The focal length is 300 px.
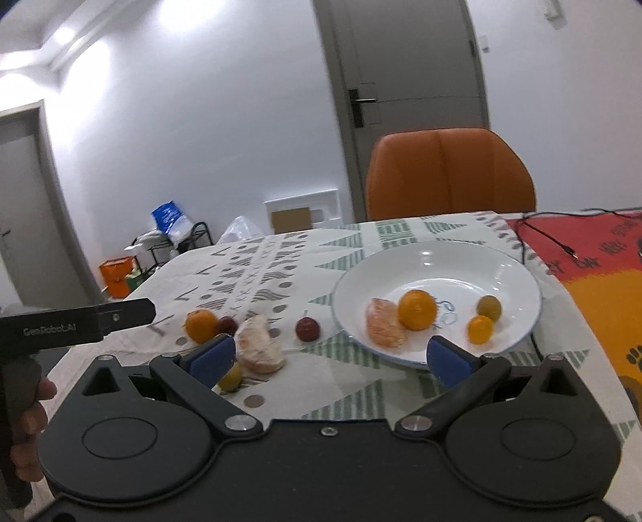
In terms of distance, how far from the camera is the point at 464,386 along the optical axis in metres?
0.069

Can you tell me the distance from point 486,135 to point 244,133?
1416 mm

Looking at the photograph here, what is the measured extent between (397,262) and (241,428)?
0.315 metres

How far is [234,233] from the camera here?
1.715m

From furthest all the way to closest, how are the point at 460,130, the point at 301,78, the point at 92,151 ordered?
the point at 92,151 → the point at 301,78 → the point at 460,130

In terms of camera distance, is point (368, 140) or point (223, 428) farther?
point (368, 140)

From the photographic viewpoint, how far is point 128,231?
2.051 metres

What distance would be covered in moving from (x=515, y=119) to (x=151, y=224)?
2467 millimetres

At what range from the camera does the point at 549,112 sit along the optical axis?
2.641 feet

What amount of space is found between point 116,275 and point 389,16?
2734mm

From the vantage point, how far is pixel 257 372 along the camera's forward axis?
263 millimetres

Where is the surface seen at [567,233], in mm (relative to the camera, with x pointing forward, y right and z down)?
(394, 409, -55)

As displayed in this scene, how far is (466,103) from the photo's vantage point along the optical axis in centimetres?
140.5

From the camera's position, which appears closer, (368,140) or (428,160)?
(428,160)

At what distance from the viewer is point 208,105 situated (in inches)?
62.25

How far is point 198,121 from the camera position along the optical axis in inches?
64.24

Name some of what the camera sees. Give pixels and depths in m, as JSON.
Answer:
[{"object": "orange chair", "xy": [450, 173], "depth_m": 0.749}, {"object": "white plate", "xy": [514, 269], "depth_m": 0.274}]

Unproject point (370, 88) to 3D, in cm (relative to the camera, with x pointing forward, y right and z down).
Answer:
(145.1, 22.4, -98.3)
